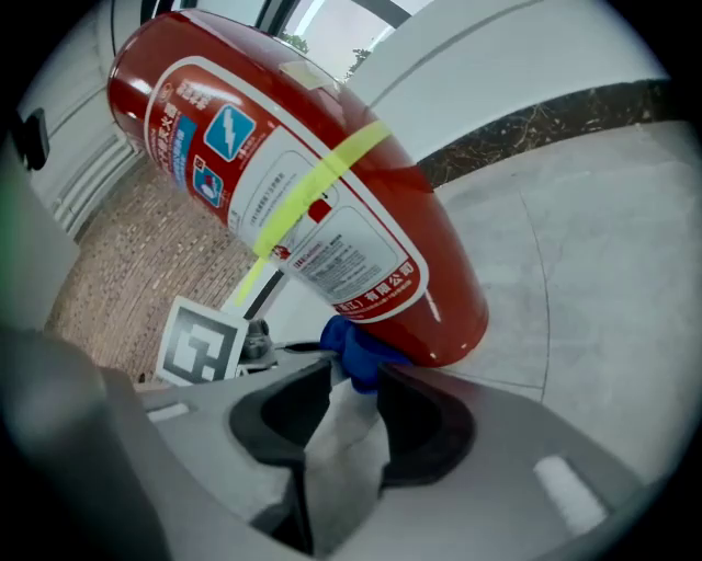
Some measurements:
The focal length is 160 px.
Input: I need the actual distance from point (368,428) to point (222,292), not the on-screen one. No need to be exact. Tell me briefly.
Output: About 198 centimetres, straight-line.
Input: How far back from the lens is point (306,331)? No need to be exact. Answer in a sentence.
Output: It's roughly 44 centimetres from the lens.
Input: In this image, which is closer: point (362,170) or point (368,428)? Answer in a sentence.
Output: The closer one is point (362,170).
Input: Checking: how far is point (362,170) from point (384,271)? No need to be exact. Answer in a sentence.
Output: My estimate is 5 centimetres.
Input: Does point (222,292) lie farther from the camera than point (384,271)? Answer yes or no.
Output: Yes
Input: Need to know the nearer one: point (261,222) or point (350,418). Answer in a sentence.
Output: That's point (261,222).
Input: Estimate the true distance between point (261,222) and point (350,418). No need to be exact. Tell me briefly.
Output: About 24 centimetres.
